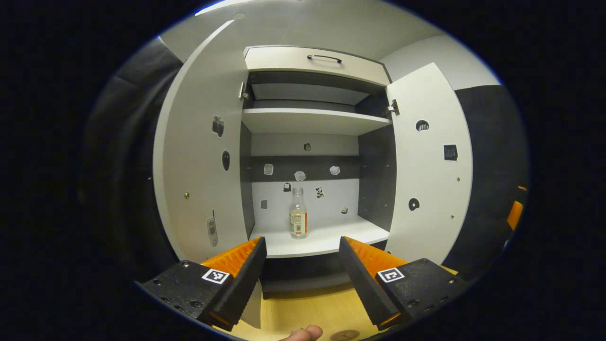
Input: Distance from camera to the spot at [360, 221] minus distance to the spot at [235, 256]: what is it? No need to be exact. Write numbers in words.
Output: Fifty centimetres
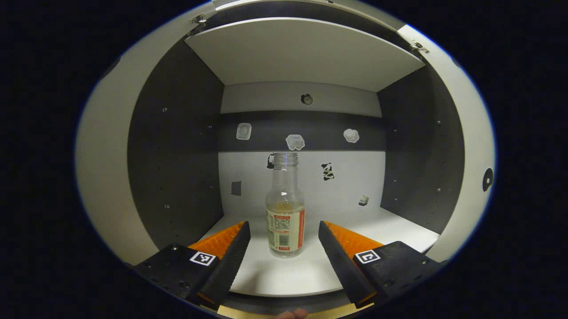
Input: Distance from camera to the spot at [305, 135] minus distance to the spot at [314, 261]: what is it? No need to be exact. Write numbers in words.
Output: Seventeen centimetres
